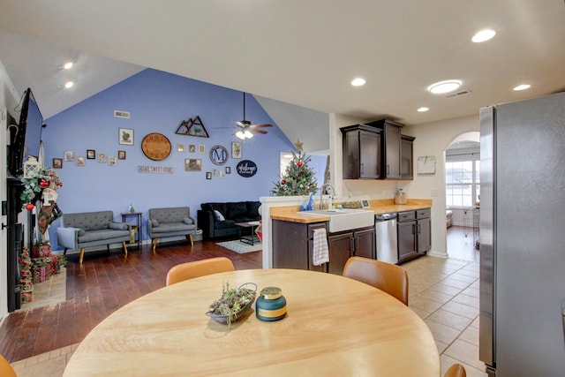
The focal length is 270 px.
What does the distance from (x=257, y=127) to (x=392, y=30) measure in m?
4.02

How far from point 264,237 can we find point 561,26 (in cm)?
322

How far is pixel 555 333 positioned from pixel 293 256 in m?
2.13

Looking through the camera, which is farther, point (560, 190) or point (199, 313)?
point (560, 190)

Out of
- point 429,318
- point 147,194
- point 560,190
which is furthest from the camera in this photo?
point 147,194

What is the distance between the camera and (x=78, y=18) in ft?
5.82

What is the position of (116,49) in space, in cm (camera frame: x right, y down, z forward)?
(-135, -112, 221)

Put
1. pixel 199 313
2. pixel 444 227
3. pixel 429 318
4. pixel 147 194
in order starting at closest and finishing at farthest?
pixel 199 313 < pixel 429 318 < pixel 444 227 < pixel 147 194

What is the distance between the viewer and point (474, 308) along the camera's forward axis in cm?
279

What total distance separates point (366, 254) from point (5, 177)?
396 centimetres

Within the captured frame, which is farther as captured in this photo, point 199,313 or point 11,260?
point 11,260

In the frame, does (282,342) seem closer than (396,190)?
Yes

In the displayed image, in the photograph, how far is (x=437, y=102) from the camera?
3793 millimetres

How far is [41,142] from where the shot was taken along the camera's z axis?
4.70 metres

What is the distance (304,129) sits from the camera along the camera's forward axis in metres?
7.75

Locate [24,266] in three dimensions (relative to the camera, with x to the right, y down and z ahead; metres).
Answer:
(-2.84, 0.85, 2.99)

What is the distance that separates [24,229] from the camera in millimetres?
3434

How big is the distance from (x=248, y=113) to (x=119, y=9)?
602 cm

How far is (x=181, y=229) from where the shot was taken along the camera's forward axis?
18.9 feet

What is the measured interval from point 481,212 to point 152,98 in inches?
251

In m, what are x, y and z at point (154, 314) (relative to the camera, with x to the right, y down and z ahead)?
(-0.51, 0.51, 1.09)

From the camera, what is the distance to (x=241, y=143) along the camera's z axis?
24.4ft

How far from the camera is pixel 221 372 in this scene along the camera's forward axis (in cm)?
74
